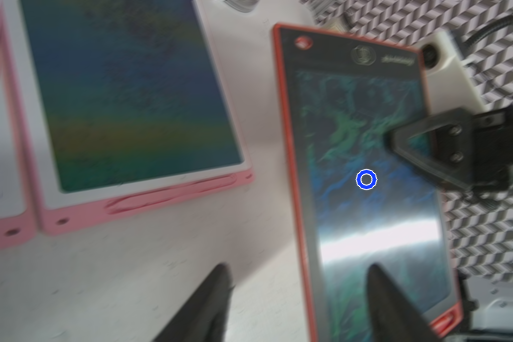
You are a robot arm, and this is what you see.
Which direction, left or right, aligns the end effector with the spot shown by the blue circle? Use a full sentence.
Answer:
To bring the tool in line with the spot shown by the blue circle, nudge it right.
